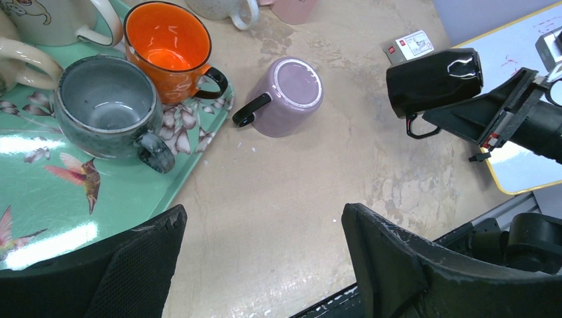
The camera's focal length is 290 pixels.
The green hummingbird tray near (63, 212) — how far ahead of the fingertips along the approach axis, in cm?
About 7.7 cm, forward only.
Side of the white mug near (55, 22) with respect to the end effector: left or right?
Easy: left.
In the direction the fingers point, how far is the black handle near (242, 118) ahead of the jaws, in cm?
About 21.0 cm.
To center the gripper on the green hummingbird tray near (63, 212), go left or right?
Going by the photo, left.
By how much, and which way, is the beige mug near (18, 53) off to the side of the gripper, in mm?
Close to 226 mm to the left.
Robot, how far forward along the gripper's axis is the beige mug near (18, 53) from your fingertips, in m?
It's 0.155 m.
